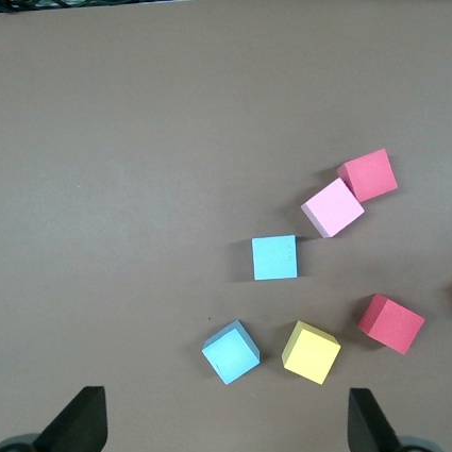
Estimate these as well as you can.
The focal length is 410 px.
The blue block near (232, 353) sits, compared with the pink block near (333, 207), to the left in the photo.
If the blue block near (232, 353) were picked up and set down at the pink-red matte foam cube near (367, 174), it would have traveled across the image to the right.
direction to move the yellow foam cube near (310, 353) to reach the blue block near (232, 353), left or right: left
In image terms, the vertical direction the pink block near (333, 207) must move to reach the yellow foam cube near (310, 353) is down.
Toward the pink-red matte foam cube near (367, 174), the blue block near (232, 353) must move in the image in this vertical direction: up.
